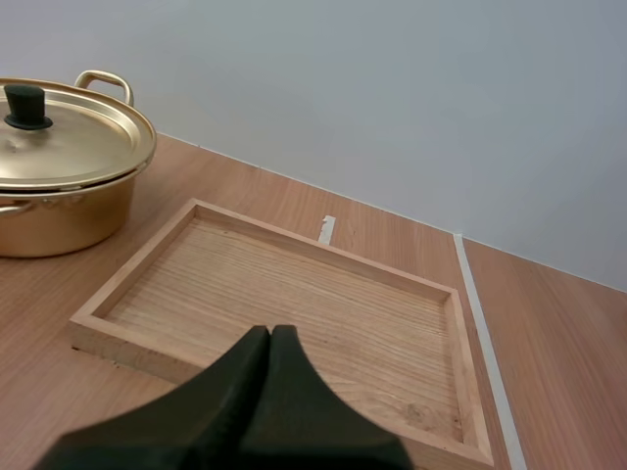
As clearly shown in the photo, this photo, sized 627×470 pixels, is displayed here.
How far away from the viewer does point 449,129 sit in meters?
0.416

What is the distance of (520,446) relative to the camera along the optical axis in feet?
0.851

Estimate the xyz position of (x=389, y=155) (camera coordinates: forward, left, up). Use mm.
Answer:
(445, -86, 98)

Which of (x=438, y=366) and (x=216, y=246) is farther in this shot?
(x=216, y=246)

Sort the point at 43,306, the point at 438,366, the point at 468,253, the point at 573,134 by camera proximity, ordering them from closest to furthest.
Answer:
the point at 43,306, the point at 438,366, the point at 573,134, the point at 468,253

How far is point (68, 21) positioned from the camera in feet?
1.384

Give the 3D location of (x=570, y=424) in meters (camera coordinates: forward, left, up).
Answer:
(0.288, -0.195, -0.142)

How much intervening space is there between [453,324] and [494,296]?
0.376 feet

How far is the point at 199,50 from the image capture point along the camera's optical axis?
41.4cm

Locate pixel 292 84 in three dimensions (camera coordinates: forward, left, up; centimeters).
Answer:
(41.8, 2.6, 17.0)

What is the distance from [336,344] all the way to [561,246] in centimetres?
35.8

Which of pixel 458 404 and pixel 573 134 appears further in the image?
pixel 573 134

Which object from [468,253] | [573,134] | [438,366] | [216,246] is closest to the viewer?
[438,366]

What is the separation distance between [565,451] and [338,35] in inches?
15.97

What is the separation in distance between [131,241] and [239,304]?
4.41 inches

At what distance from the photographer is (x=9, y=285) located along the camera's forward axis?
0.249 m

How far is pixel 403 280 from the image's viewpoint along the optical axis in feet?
1.135

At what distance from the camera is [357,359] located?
272 millimetres

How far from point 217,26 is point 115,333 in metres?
0.331

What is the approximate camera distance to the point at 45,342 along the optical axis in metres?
0.226

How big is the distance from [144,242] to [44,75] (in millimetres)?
317

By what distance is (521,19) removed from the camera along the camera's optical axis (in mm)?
347

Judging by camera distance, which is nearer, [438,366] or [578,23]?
[438,366]
